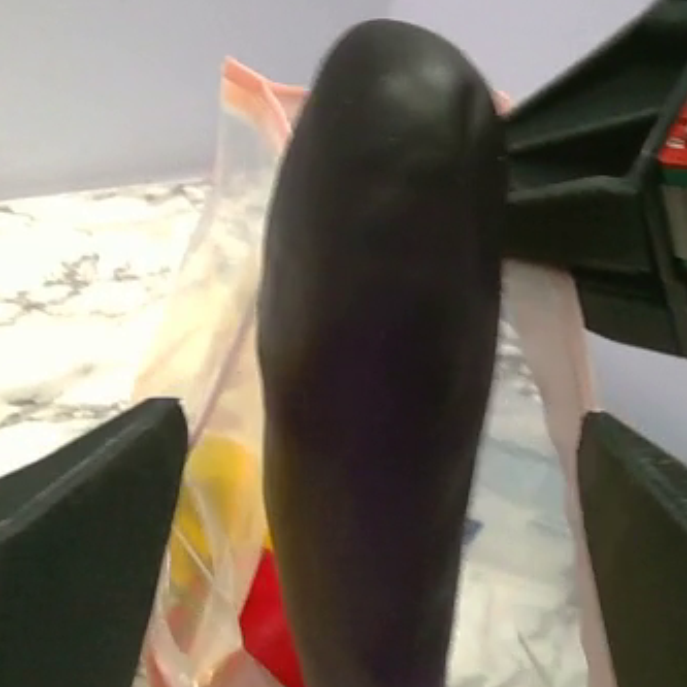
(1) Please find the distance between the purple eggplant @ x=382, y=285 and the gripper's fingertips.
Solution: approximately 53 mm
